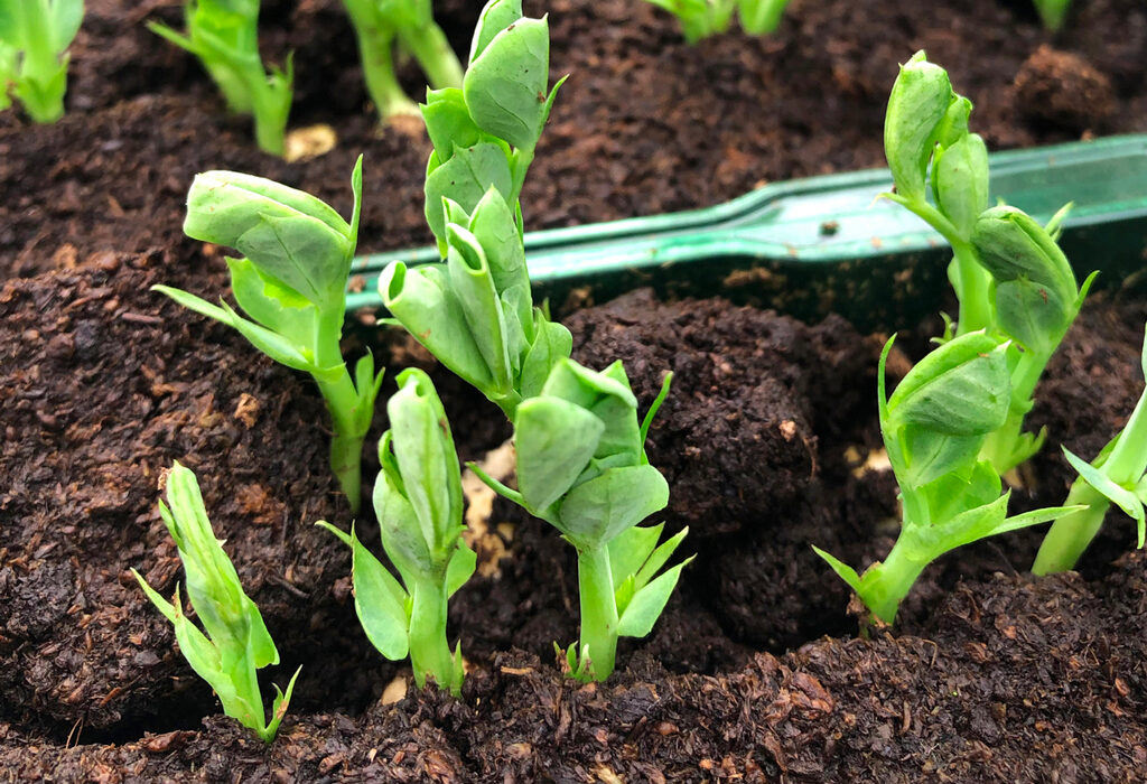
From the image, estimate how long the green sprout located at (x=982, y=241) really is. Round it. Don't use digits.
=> Two inches
